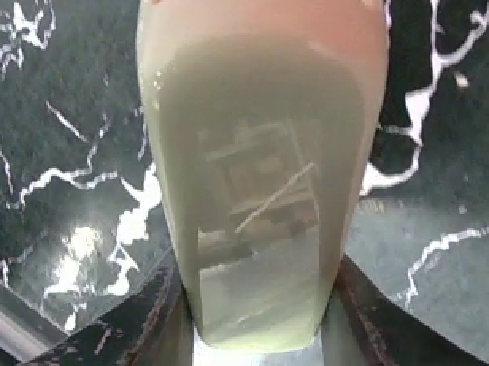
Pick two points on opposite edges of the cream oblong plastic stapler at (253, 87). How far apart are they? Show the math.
True span ~ 2.7 cm
Edge pixels: (140, 87), (383, 87)
Span in pixels = 383 - 140 = 243 px
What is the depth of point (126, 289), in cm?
21.0
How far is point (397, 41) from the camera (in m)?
0.144
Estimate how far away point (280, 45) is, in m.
0.063
